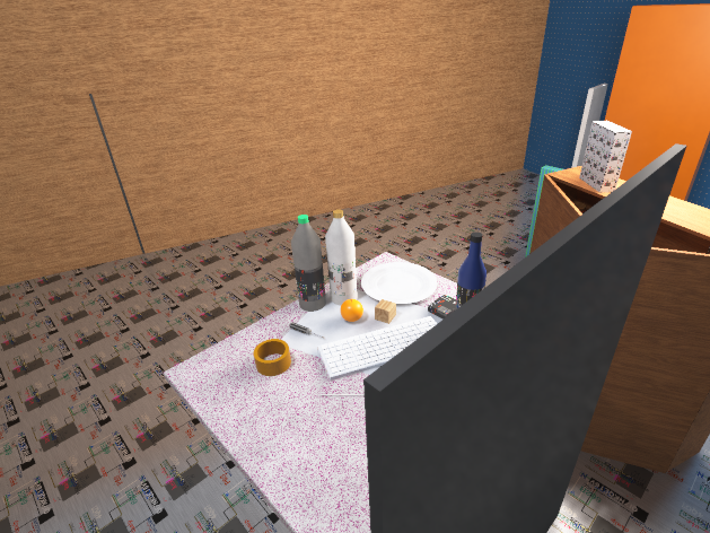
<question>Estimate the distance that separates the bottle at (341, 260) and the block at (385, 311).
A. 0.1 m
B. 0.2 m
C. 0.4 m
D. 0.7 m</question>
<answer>B</answer>
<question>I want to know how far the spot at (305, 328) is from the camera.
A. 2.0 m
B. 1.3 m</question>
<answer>B</answer>
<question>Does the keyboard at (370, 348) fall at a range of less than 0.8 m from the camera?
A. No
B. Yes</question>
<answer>A</answer>
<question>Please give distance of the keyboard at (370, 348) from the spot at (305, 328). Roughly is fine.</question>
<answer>0.2 m</answer>
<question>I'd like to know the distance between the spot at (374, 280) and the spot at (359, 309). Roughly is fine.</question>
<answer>0.2 m</answer>
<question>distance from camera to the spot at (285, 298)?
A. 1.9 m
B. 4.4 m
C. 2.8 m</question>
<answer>C</answer>
